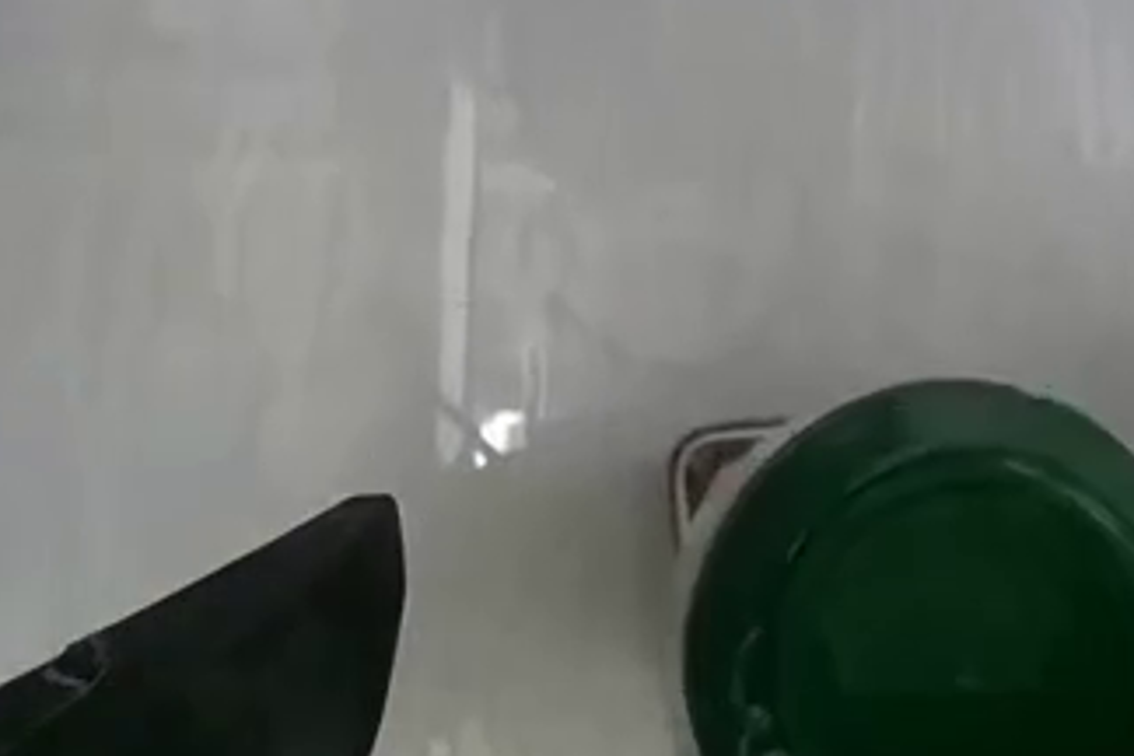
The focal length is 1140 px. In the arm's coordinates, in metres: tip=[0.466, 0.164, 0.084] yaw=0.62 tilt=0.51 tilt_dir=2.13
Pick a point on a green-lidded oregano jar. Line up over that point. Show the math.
Green-lidded oregano jar: at (957, 656)
Spot straight below the gripper: (805, 559)
Gap right in the picture ≈ 0.008 m
Gap up in the picture ≈ -0.007 m
Picture right, in the arm's axes = (cos(yaw), sin(yaw)) = (cos(0.62), sin(0.62)) = (0.814, 0.581)
Picture up, in the arm's axes = (-sin(yaw), cos(yaw)) = (-0.581, 0.814)
Move = gap right * picture right + gap up * picture up = 0.008 * (0.814, 0.581) + (-0.007) * (-0.581, 0.814) = (0.011, -0.001) m
New position = tip + move = (0.466, 0.164) + (0.011, -0.001) = (0.477, 0.163) m
Distance to move = sqrt(0.011^2 + (-0.001)^2) = 0.011 m
Lined up before moving (within 0.02 m)? 0.011 < 0.02, so yes
